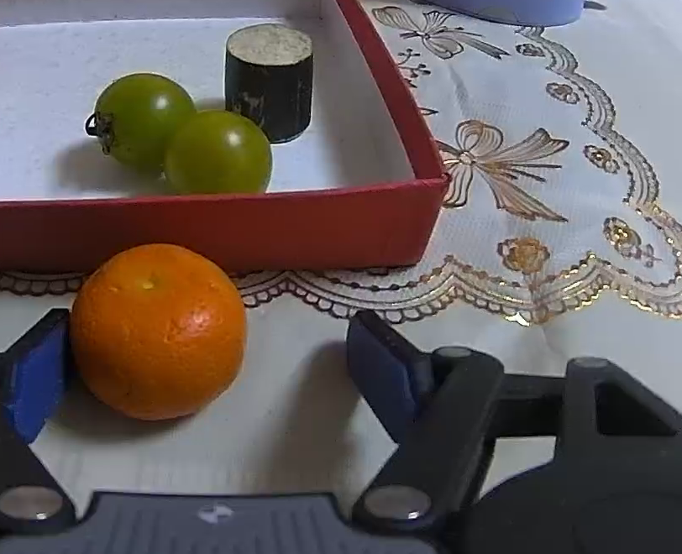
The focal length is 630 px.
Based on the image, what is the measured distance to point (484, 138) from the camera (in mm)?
256

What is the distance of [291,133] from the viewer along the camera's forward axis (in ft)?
0.76

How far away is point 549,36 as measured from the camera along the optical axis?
1.152 ft

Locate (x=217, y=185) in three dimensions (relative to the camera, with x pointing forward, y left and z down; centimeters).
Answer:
(18.1, 3.6, -2.7)

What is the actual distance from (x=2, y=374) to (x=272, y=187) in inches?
5.35

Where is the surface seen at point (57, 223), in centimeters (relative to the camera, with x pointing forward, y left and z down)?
(15.4, 7.5, -1.3)

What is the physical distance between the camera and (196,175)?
0.592 feet

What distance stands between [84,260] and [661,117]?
28.5 centimetres

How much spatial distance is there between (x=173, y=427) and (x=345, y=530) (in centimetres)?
9.9

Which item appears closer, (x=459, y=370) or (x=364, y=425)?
(x=459, y=370)

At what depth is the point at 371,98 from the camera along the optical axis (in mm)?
238

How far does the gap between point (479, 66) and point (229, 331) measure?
0.23m

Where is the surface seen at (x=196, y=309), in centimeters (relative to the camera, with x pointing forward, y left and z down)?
(12.2, 2.8, 0.7)

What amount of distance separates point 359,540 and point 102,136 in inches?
6.67

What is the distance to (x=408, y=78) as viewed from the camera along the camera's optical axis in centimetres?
28.5

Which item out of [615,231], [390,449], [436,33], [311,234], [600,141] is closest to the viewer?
[390,449]

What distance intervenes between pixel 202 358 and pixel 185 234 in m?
0.05

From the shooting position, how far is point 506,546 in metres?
0.06

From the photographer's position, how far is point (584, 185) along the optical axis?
23.9 centimetres

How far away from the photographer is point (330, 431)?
15.4 centimetres

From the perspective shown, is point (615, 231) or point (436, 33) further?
point (436, 33)

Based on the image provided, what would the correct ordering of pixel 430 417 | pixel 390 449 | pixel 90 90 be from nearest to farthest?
pixel 430 417, pixel 390 449, pixel 90 90

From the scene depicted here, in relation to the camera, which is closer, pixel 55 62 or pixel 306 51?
pixel 306 51
